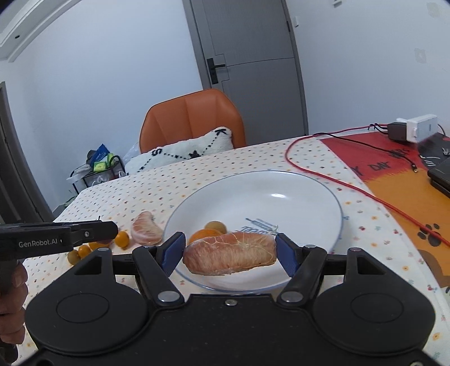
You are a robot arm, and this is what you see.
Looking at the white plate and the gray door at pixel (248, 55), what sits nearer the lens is the white plate.
